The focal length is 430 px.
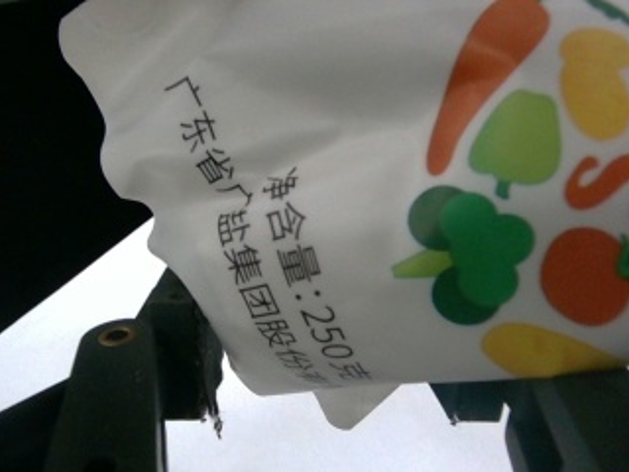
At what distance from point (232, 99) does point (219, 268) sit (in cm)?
2.9

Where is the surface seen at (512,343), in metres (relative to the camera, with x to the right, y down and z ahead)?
(0.028, 0.015, 0.064)

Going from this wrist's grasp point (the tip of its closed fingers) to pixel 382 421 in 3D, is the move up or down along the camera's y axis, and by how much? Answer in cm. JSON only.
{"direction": "down", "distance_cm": 7.4}

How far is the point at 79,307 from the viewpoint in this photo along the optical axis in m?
0.34

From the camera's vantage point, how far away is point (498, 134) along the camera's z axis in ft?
0.19

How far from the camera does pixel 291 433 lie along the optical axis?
19.4 centimetres

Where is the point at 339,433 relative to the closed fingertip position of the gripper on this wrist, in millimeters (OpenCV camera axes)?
(11, 80, 76)

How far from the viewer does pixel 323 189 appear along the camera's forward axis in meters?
0.07

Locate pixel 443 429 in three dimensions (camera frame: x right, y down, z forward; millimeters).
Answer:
(52, 79, 179)

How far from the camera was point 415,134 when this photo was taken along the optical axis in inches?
2.45

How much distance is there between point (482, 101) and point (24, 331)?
0.39m

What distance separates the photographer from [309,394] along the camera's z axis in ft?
0.69

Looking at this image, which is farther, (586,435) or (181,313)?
(181,313)

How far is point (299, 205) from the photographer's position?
66mm

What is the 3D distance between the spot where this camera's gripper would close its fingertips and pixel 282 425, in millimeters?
119

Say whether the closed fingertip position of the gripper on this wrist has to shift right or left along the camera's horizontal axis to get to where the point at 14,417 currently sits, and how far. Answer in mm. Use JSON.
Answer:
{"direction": "left", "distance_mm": 42}

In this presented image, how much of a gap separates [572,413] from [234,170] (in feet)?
0.20

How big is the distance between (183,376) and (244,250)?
0.03 m

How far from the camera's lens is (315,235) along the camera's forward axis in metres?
0.06

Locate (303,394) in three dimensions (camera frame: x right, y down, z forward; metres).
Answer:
(-0.006, 0.078, 0.211)

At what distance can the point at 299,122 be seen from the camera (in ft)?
0.23

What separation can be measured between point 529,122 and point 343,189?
25 mm

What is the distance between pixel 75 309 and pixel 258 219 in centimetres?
33.8
